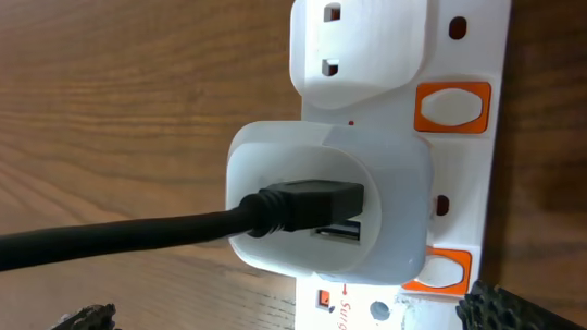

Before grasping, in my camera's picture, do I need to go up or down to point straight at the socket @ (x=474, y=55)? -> Go up to aim at the socket @ (x=474, y=55).
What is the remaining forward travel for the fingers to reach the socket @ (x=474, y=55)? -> About 0.041 m along the axis.
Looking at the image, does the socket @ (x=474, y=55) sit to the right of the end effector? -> yes
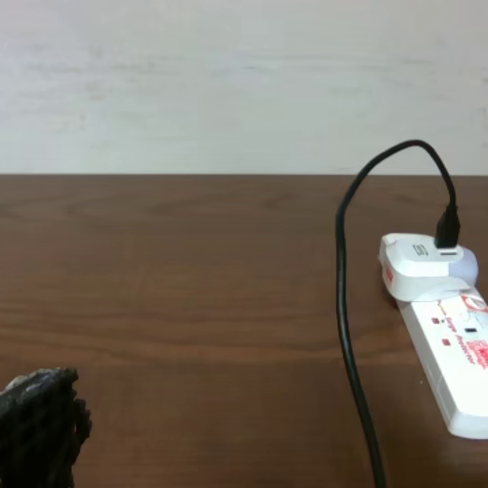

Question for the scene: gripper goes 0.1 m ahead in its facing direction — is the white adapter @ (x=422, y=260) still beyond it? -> yes
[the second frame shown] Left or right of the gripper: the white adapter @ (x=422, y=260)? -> Right!
